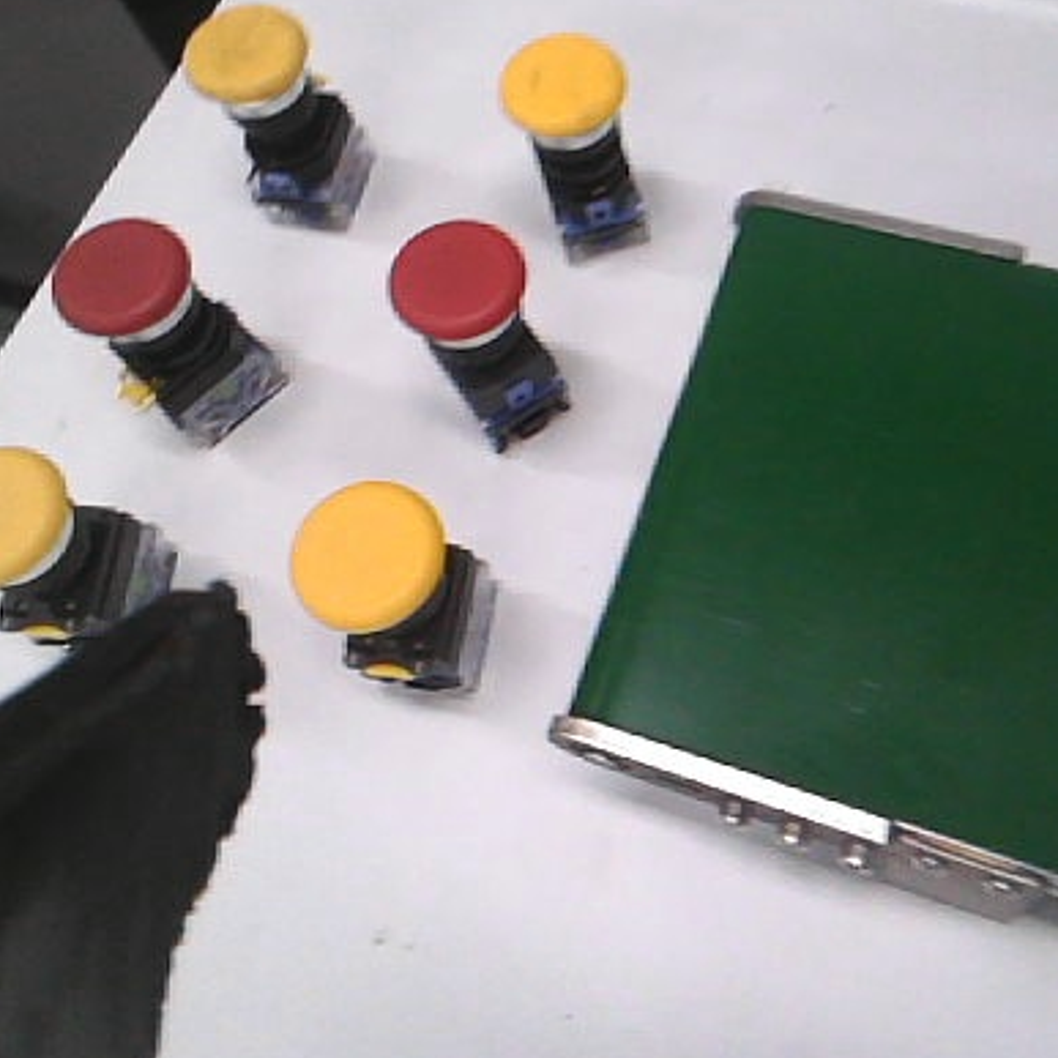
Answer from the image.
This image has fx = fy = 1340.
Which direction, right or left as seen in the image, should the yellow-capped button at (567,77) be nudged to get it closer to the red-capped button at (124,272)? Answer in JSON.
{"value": "left"}
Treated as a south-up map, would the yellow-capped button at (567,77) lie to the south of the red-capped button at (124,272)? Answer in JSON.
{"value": "yes"}
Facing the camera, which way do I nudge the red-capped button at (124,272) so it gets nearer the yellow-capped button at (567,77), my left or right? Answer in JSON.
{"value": "left"}
